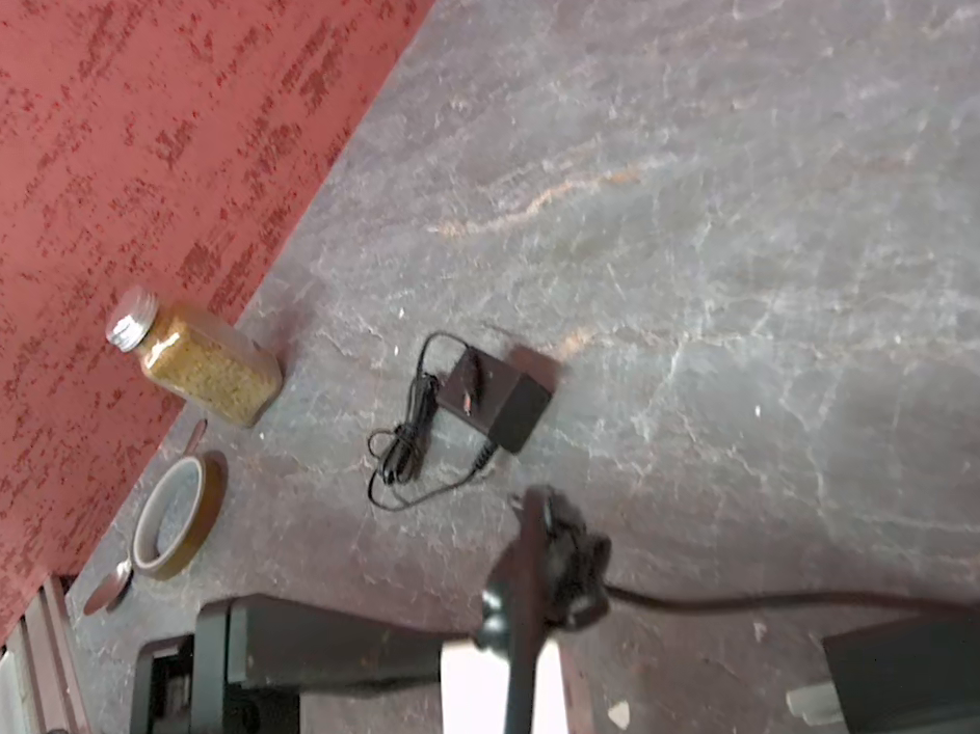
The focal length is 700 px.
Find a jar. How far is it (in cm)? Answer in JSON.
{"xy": [197, 356], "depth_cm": 48.9}
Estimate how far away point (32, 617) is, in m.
0.65
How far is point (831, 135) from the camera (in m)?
0.31
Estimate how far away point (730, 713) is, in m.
0.24
